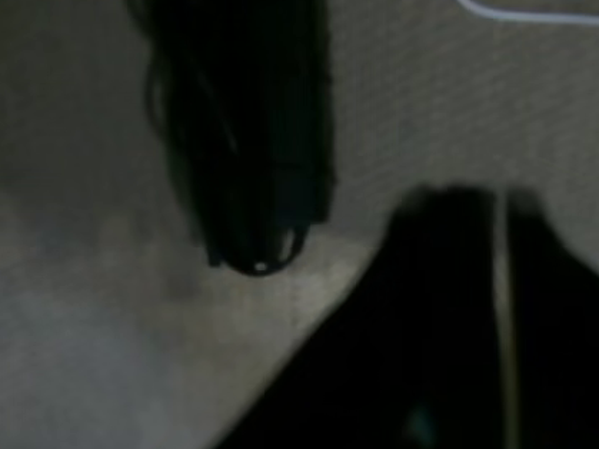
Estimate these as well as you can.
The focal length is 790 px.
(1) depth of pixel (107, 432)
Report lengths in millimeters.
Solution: 918 mm
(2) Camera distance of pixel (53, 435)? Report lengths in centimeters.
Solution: 93.0 cm
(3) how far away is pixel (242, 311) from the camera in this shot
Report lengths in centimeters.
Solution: 78.5 cm
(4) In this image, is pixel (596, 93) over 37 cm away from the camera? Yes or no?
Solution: yes
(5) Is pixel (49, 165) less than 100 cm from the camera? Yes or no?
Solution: yes
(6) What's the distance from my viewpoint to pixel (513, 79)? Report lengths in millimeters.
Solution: 599 mm
